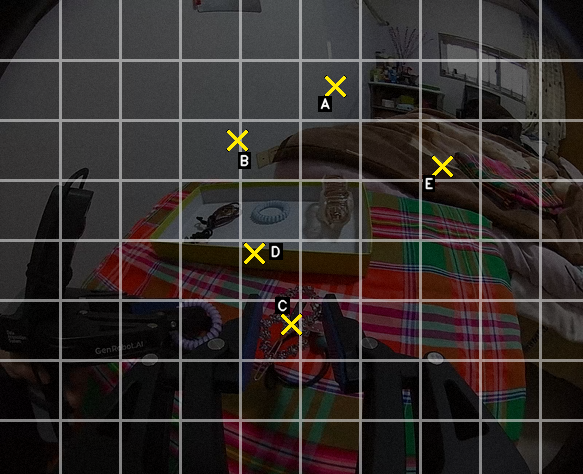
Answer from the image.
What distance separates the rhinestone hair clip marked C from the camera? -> 116 mm.
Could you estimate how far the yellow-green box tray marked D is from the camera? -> 226 mm.
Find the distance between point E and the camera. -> 472 mm.
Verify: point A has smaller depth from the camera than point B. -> No.
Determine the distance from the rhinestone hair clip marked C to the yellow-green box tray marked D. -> 121 mm.
